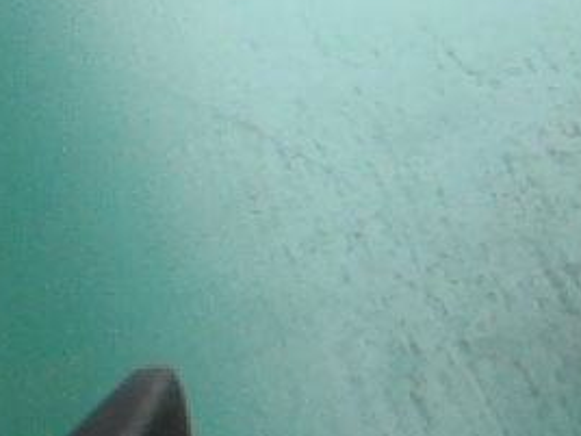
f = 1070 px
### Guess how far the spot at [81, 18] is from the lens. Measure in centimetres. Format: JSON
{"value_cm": 55.4}

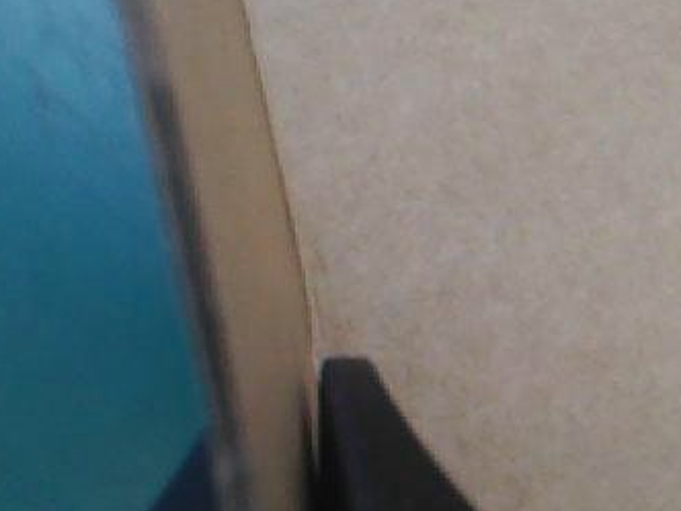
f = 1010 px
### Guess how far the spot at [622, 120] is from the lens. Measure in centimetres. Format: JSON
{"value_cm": 22.5}

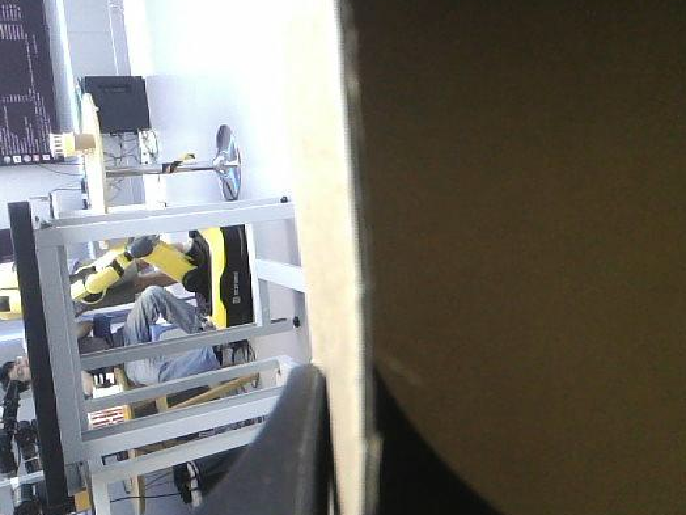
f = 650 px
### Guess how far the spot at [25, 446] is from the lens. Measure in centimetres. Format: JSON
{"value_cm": 247.3}

